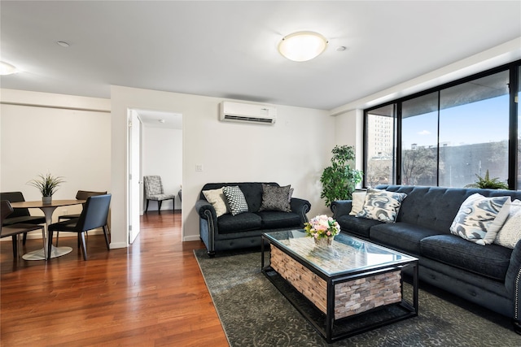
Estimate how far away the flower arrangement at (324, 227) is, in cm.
211.5
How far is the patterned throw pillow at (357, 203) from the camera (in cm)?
343.9
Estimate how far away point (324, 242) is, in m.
2.214
